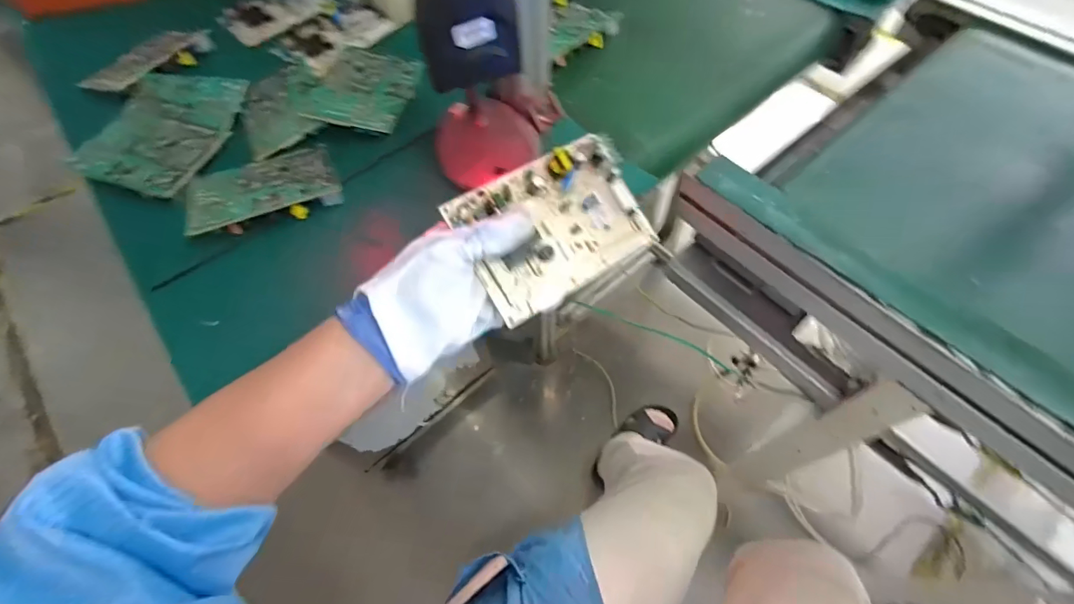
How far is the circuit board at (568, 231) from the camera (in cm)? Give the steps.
Opposite edges: (476, 272), (633, 195)
True size ≈ 12.9 cm
Size in the image = √((633 − 476)² + (272 − 195)²) = 175 px
Focal length ≈ 470 px
Depth = focal length × true size / size in the image = 470 × 12.9 / 175 = 34.6 cm
